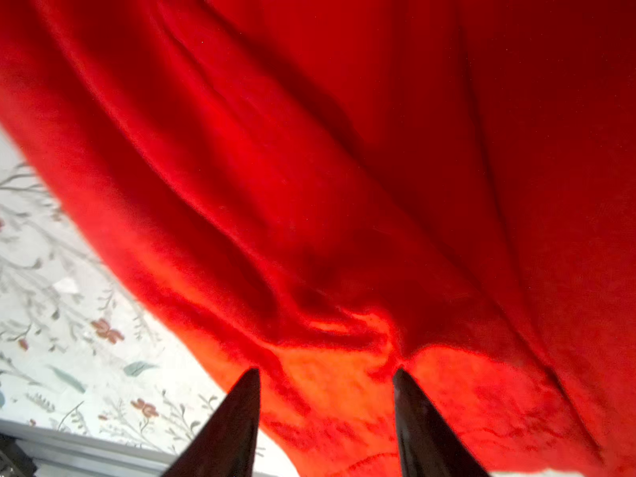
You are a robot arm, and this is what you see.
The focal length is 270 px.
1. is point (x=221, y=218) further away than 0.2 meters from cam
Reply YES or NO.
NO.
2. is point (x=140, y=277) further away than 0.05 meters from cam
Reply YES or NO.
YES.
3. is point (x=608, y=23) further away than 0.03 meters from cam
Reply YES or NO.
YES.
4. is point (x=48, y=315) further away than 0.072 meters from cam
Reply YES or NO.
YES.
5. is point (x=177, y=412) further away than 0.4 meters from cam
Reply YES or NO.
NO.
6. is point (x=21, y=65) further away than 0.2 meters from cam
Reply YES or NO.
NO.
